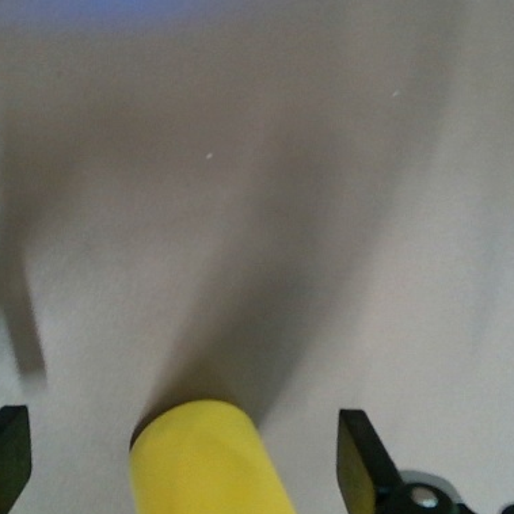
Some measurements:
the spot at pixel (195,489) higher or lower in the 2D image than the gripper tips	lower
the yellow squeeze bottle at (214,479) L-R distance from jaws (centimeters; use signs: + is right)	0.8
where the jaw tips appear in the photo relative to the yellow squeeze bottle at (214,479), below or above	above
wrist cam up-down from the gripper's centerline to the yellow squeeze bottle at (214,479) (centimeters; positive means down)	1.3
